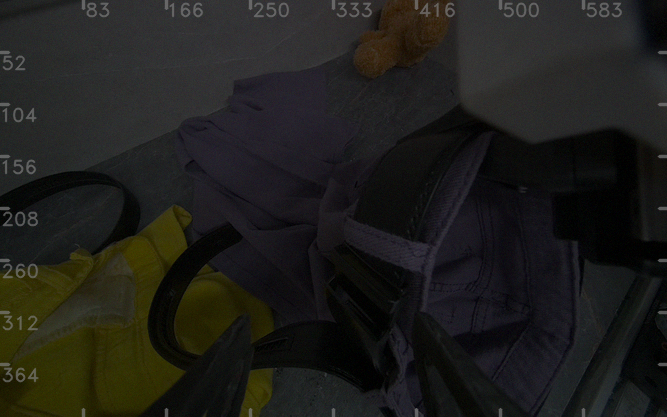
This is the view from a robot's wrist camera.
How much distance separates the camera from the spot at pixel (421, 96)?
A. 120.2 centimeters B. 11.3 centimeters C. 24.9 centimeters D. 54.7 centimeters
D. 54.7 centimeters
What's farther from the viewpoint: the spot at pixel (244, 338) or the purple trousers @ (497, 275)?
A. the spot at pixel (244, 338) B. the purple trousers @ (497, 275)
B. the purple trousers @ (497, 275)
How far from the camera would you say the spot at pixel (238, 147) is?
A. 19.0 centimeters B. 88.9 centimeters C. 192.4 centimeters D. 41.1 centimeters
D. 41.1 centimeters
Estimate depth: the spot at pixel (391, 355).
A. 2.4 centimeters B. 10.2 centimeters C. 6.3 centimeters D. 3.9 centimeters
B. 10.2 centimeters
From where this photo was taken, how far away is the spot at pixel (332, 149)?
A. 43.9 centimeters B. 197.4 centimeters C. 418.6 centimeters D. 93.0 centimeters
A. 43.9 centimeters
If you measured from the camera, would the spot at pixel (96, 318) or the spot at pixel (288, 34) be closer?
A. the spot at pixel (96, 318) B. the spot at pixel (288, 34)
A. the spot at pixel (96, 318)
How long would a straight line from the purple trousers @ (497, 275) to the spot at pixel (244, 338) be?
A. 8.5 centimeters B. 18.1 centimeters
B. 18.1 centimeters
